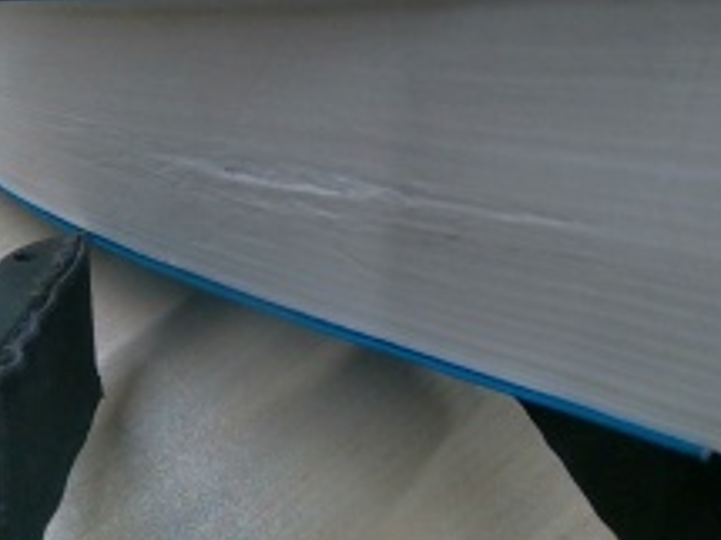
> How far does the camera sit from pixel (360, 233)? Don't use digits.
seven centimetres
> Which sits in front relative to the camera, pixel (159, 347) or pixel (223, 236)?
pixel (223, 236)
> Tell me the distance from the viewpoint to pixel (266, 155). Don't use digits.
seven centimetres
> How much distance separates the camera from pixel (1, 498)? Don't use digits.
six centimetres
> Which is at less depth: pixel (172, 370) or pixel (417, 212)?
pixel (417, 212)
> How far is pixel (360, 233) to pixel (172, 370)? Don't use digits.
six centimetres
